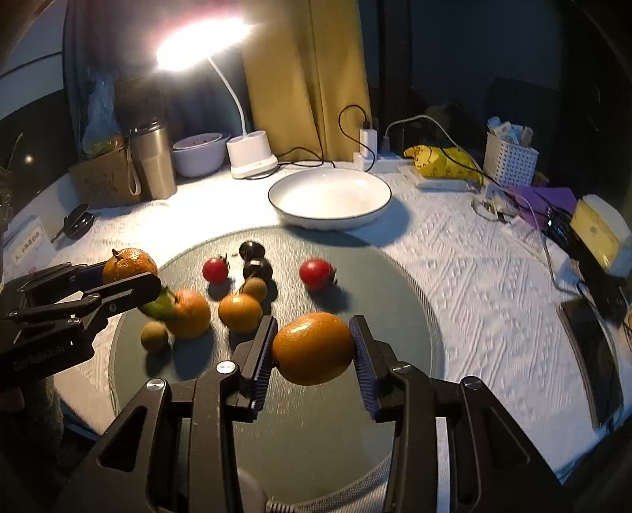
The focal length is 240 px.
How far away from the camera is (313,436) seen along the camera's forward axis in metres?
0.13

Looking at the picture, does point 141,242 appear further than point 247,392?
Yes

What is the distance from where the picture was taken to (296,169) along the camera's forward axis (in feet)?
1.63

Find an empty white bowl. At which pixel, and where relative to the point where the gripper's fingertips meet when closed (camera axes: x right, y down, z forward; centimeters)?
[330, 197], offset (2.5, -12.9, 23.8)

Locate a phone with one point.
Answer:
[593,347]

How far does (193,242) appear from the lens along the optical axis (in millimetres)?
304

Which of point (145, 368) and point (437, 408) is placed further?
point (145, 368)

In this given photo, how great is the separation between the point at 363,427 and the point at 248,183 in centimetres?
44.2

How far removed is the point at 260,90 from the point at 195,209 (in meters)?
0.29

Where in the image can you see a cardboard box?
(105, 180)

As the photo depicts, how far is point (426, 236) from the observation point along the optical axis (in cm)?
28.9

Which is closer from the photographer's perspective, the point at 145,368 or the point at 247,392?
the point at 247,392

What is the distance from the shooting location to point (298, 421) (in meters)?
0.14

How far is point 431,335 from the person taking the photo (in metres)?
0.18

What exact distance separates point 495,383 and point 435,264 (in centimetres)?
14.8

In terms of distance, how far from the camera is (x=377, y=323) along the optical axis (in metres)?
0.20

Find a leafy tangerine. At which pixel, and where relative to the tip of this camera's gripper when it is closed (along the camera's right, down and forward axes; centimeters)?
(190, 314), offset (-9.9, 0.8, 4.2)

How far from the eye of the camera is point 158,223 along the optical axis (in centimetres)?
35.0

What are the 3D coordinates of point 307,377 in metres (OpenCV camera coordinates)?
(-0.002, 0.051, 0.095)

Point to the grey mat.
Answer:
(379, 284)

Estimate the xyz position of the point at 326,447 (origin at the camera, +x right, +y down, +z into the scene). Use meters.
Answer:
(0.008, 0.122, 0.121)

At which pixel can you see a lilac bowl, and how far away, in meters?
(200, 154), 0.437 meters

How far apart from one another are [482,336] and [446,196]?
0.919 feet
